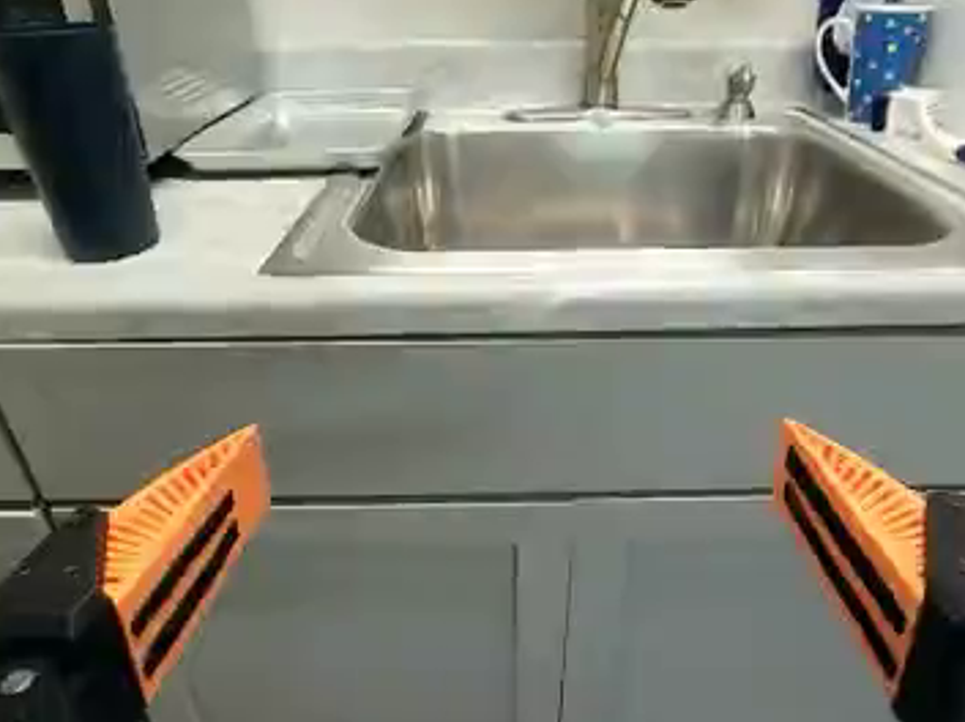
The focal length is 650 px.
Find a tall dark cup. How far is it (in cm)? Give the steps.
Location: (61, 91)
Endpoints: (41, 29), (117, 257)
Span in pixels = sqrt((117 - 41)^2 + (257 - 29)^2) = 240 px
Actual span ≈ 17.0 cm
Depth = focal length * actual span / span in pixels = 650 * 17.0 / 240 = 46.0 cm
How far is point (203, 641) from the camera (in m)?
0.609
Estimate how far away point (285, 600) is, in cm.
58.6
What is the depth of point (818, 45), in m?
0.879
